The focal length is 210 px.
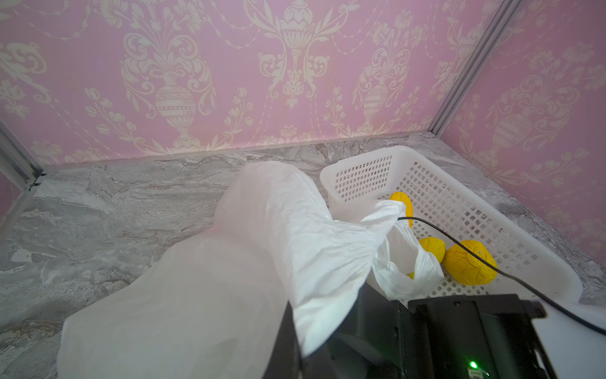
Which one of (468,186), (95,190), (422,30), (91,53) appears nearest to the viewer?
(91,53)

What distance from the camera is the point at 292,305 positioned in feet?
0.28

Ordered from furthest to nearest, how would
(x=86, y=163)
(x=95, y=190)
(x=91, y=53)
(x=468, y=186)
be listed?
(x=468, y=186)
(x=86, y=163)
(x=95, y=190)
(x=91, y=53)

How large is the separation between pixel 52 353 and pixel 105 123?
407mm

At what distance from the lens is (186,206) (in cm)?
44.0

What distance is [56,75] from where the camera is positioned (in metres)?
0.40

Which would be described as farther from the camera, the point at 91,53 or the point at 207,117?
the point at 207,117

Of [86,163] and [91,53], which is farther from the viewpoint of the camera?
[86,163]

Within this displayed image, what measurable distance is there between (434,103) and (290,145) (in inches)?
21.81

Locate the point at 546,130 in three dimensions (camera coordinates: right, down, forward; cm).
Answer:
(65.8, -13.8, 56.7)

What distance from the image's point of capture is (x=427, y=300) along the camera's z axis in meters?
0.18

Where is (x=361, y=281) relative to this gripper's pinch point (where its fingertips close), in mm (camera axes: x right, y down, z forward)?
(31, -6, 13)

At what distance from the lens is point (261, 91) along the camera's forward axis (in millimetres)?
537

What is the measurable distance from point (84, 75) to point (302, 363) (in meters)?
0.60

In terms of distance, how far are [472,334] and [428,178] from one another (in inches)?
14.96

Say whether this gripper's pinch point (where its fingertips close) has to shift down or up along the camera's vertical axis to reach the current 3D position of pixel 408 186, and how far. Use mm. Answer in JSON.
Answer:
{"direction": "up", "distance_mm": 49}

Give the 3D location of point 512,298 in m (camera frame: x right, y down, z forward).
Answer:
(0.146, 0.072, 0.146)

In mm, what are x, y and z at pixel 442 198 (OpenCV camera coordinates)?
(300, 25, 447)

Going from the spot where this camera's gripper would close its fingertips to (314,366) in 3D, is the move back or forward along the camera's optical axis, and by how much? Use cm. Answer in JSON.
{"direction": "back", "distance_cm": 2.9}

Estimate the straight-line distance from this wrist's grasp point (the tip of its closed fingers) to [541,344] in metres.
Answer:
0.15

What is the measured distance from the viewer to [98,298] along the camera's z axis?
311 mm

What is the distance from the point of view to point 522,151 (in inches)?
24.39

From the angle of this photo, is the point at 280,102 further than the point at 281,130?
No

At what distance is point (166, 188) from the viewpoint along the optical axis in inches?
18.34

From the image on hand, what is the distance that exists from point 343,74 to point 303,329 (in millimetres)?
613

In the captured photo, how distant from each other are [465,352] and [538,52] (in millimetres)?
794

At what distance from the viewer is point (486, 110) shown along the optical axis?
2.254ft
